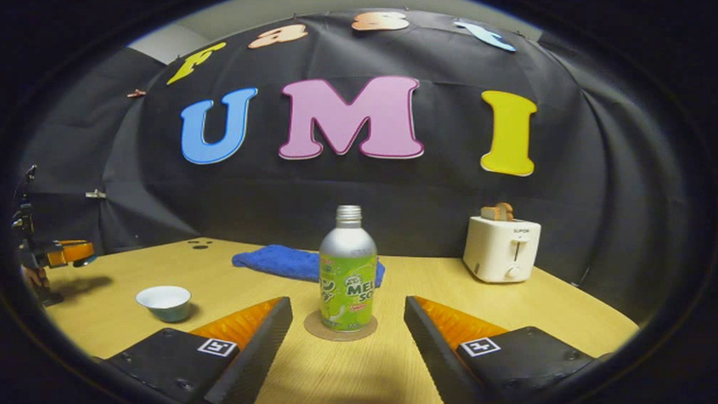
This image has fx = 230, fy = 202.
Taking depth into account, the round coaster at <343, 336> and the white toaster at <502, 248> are 13.9 inches apart.
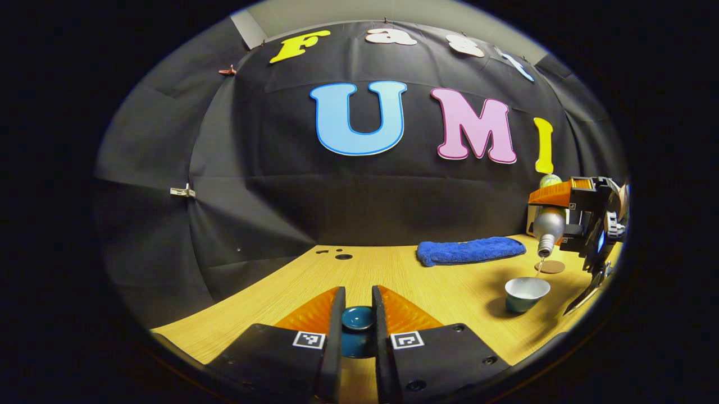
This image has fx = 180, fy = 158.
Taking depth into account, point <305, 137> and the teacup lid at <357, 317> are 24.1 inches apart.
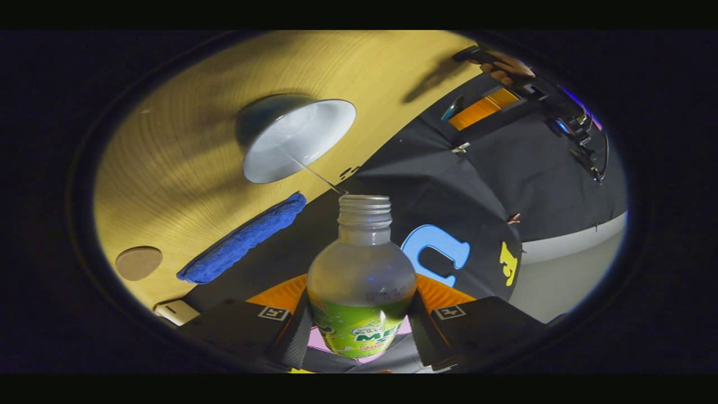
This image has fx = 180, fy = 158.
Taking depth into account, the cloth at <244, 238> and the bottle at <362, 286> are 11.2 inches apart.
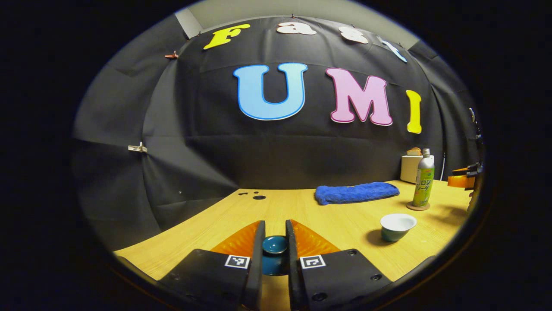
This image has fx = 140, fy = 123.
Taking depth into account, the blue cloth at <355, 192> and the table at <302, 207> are 8.9 inches apart.
